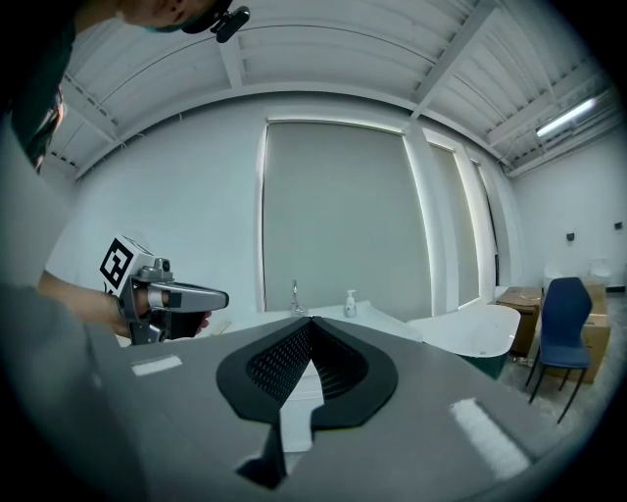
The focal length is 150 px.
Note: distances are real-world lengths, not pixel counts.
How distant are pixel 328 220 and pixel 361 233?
0.30 m

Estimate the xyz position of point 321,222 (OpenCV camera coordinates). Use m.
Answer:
(0.066, -0.209, 1.162)

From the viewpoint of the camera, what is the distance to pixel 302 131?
123.9cm

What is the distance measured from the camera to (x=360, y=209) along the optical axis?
1213 mm

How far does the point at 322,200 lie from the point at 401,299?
43.60 inches

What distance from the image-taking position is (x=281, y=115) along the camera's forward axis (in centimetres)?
117.9

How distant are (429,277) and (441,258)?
233 millimetres

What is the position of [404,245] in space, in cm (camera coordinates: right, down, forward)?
(82.8, -2.5, 123.1)

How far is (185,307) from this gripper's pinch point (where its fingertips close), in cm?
15.7

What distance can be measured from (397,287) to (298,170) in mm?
1342

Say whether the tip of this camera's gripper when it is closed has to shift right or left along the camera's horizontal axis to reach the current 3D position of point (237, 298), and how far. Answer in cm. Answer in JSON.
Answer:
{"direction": "left", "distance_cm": 48.9}

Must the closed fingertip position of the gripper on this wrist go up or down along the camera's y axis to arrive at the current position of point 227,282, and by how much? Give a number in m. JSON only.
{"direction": "down", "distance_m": 0.175}

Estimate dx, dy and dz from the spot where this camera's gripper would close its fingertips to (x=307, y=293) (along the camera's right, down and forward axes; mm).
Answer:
(-41, 290, 984)

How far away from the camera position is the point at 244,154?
100.3cm

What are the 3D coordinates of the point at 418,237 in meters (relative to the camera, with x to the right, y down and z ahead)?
(1.023, -0.102, 1.262)

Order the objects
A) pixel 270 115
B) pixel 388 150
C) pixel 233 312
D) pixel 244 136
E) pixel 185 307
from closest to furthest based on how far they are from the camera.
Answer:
pixel 185 307
pixel 233 312
pixel 244 136
pixel 270 115
pixel 388 150

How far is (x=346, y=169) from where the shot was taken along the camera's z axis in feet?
4.07

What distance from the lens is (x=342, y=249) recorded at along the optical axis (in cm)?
115.8

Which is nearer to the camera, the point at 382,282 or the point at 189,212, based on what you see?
the point at 189,212

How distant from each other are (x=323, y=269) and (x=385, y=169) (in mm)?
1164

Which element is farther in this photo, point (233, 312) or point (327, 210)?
point (327, 210)

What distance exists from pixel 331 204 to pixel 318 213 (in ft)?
0.44

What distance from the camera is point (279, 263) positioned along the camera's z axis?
109.2 cm

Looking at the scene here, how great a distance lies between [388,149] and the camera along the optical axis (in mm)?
1338

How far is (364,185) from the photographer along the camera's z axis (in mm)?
1245

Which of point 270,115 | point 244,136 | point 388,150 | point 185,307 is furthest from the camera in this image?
point 388,150

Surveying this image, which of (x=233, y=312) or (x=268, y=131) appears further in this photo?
(x=268, y=131)
